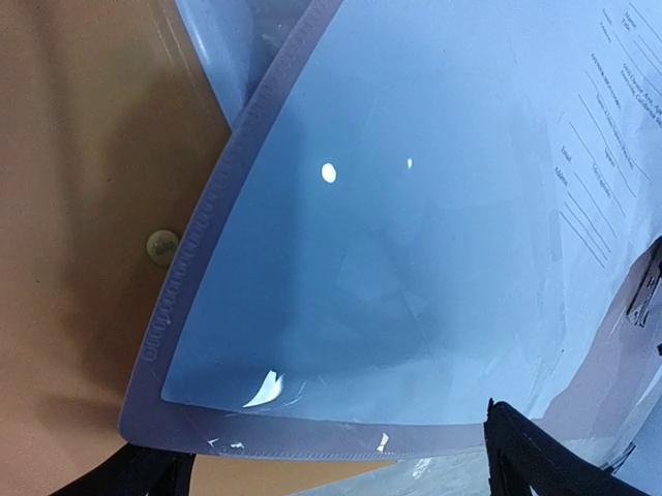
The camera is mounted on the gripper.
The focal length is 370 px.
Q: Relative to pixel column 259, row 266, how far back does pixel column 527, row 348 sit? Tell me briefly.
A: Approximately 2.5in.
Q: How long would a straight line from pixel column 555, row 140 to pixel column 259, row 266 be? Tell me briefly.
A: 4.7in
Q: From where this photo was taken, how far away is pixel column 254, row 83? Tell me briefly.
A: 2.8in, roughly.
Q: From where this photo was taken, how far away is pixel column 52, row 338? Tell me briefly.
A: 2.8in or so.
